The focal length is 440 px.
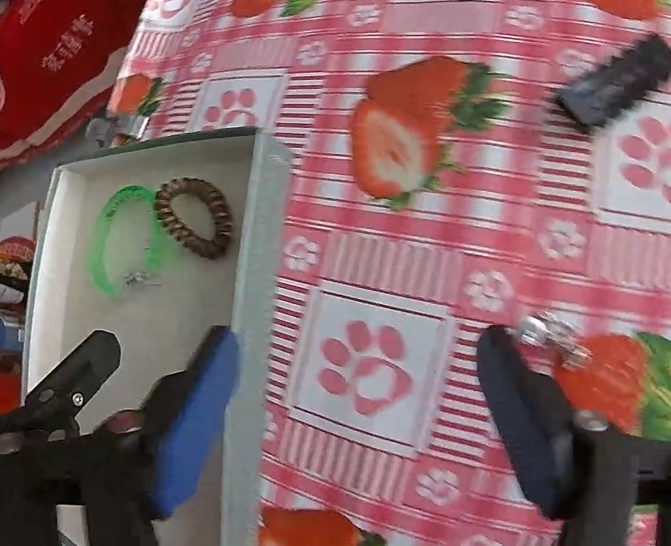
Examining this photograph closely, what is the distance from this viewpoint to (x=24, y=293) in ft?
2.132

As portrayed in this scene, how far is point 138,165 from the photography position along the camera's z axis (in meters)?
0.270

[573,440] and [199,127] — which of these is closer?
[573,440]

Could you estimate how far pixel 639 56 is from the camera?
161 millimetres

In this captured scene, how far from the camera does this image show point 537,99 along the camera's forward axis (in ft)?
0.616

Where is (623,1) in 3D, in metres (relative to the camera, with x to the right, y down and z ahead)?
(0.161, -0.146, 0.170)

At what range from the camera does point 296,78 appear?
249 mm

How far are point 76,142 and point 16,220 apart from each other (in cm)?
34.1

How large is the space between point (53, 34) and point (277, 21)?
965 mm

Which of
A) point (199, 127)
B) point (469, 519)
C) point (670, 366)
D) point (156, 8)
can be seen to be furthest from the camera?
point (156, 8)

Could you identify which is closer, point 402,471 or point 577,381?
point 577,381

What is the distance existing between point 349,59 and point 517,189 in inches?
4.93

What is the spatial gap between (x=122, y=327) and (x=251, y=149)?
0.150m

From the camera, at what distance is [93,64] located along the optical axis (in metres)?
0.933

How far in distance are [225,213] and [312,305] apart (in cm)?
6.9

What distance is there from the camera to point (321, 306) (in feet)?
0.722

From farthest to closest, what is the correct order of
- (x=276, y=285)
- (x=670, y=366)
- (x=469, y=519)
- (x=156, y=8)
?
(x=156, y=8), (x=276, y=285), (x=469, y=519), (x=670, y=366)

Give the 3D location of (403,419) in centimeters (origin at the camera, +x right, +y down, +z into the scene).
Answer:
(3.1, 6.9, 19.5)

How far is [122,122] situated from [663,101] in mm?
370

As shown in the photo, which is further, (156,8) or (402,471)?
(156,8)

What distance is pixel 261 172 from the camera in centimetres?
20.8

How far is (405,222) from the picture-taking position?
0.208m

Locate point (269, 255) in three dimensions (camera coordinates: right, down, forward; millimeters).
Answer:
(-34, -8, 223)
